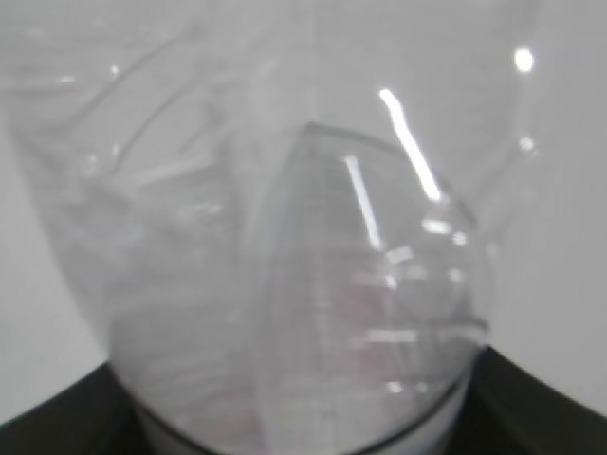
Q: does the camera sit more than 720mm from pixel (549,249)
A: No
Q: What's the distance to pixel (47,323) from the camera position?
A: About 318mm
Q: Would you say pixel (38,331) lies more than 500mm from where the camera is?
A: No
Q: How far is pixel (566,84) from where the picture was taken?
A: About 328mm
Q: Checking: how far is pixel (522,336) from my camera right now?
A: About 280mm
